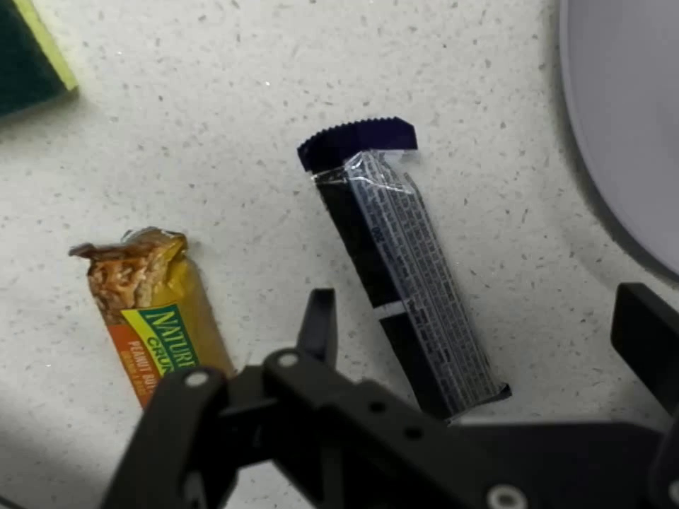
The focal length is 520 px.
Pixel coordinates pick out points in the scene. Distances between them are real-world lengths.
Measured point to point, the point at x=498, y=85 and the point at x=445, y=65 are 2 cm apart.
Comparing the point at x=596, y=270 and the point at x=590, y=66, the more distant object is the point at x=596, y=270.
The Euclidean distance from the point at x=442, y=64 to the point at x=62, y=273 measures 19 cm.
